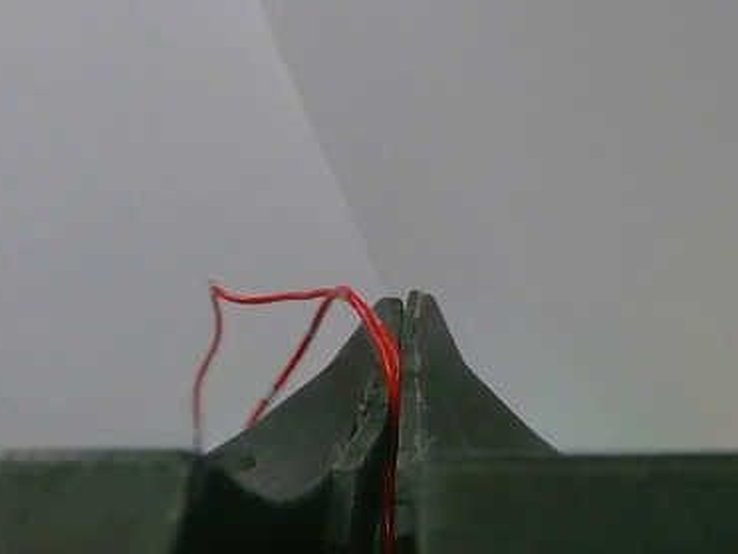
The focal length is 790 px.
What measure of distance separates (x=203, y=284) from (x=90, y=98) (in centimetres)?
22.3

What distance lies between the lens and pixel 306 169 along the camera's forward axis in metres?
0.920

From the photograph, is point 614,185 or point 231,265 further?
point 231,265

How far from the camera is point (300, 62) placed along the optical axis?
869 millimetres

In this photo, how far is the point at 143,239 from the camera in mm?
828

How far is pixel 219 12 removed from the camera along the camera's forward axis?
2.823ft

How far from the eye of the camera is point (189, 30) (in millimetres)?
844

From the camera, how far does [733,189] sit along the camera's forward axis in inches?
19.49

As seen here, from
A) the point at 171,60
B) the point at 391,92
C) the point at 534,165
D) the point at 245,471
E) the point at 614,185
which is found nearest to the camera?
the point at 245,471

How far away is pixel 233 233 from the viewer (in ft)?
2.877

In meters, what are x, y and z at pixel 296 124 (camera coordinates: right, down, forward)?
(-0.084, -0.178, 0.913)

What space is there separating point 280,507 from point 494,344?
2.550 feet

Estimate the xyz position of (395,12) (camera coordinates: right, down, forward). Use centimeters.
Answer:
(2.4, -23.8, 69.1)

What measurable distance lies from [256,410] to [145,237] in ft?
0.743

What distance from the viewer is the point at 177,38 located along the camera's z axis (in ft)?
2.751

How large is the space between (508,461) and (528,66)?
23.33 inches

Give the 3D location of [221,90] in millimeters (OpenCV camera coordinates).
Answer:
(-162, -206, 865)

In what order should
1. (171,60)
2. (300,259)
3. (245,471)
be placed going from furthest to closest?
(300,259) → (171,60) → (245,471)

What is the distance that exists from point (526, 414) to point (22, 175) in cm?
55.3

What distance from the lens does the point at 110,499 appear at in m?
0.035

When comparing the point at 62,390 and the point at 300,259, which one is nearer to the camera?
the point at 62,390

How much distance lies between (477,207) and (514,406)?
0.766ft

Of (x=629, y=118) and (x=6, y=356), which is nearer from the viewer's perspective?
(x=629, y=118)
